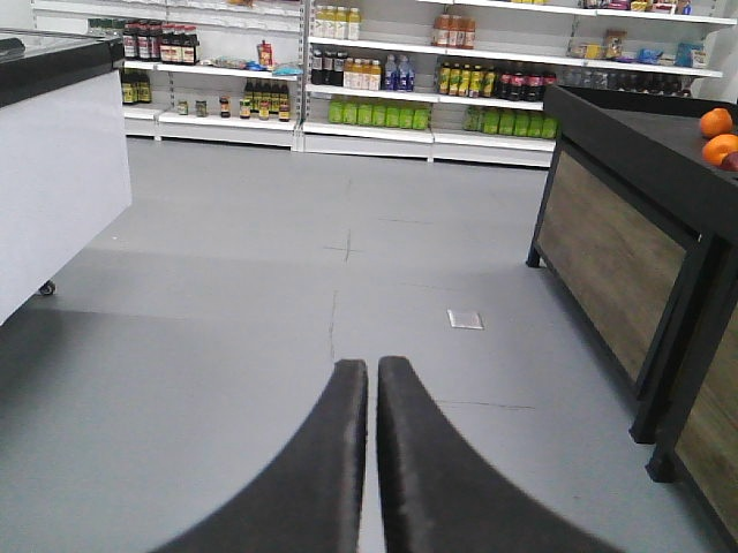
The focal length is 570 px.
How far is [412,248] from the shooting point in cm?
258.5

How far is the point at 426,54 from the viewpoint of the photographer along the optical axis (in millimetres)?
4008

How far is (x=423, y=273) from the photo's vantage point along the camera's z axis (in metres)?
2.351

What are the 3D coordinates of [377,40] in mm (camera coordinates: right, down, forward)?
(78, -1474, 3889)

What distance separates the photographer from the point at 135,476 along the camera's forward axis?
130.1 cm

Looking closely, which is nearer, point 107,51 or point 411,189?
point 107,51

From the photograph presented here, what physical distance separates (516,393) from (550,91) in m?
1.174

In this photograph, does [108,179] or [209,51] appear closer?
[108,179]

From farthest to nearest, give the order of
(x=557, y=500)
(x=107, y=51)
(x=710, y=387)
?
(x=107, y=51) > (x=557, y=500) > (x=710, y=387)

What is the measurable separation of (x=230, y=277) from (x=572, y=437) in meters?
1.327

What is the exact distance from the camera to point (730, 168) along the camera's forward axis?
1375 mm

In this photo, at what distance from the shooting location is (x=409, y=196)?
3248 mm

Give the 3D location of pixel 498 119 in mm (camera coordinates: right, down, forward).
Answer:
(935, -980, 4040)

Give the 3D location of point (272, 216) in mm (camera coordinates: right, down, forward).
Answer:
(-460, -206, 2811)

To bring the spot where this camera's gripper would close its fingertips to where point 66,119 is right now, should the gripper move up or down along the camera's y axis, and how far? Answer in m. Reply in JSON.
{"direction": "up", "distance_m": 0.372}

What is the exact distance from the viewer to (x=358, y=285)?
2.223m

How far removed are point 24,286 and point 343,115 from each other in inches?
117.20

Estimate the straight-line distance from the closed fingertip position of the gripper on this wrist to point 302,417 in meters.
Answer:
1.457

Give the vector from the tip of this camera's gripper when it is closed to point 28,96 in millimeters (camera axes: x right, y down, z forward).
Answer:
(-722, -377, 1114)

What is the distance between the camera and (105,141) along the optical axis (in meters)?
1.653

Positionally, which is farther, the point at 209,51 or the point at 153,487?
the point at 209,51

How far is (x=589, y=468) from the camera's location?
1.416 metres

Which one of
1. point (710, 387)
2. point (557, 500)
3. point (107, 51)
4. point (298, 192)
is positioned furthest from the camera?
point (298, 192)

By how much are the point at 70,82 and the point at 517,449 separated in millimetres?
1442

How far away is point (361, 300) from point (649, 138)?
108.8 cm

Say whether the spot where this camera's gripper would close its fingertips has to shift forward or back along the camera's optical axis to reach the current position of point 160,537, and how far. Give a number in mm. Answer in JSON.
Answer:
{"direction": "forward", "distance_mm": 1043}

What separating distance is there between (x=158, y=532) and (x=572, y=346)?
137.3 cm
